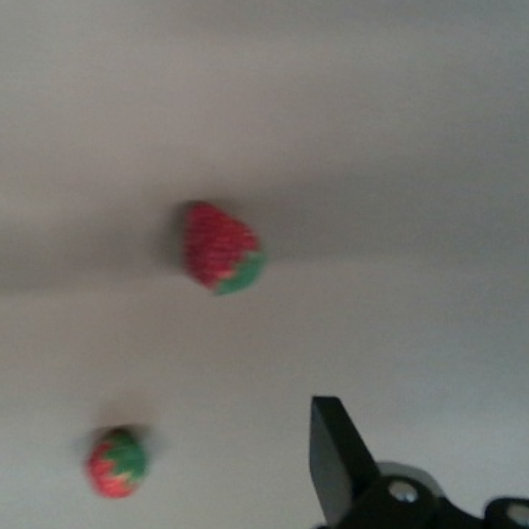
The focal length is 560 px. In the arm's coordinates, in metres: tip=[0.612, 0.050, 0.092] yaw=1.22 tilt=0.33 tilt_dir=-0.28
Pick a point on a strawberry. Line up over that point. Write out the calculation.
Strawberry: at (224, 257)
Spot straight below the gripper: (156, 243)
Gap right in the picture ≈ 0.028 m
Gap up in the picture ≈ 0.006 m (measured parallel to the ground, though from here the point appears below the landing spot)
Picture right, in the arm's axes = (cos(yaw), sin(yaw)) = (cos(1.22), sin(1.22)) = (0.344, 0.939)
Picture up, in the arm's axes = (-sin(yaw), cos(yaw)) = (-0.939, 0.344)
Move = gap right × picture right + gap up × picture up = 0.028 × (0.344, 0.939) + 0.006 × (-0.939, 0.344) = (0.004, 0.028) m
Target = tip + move = (0.612, 0.050) + (0.004, 0.028) = (0.616, 0.078) m
Distance to move = √(0.004² + 0.028²) = 0.028 m
Lined up already (within 0.02 m)? 0.028 ≥ 0.02, so no
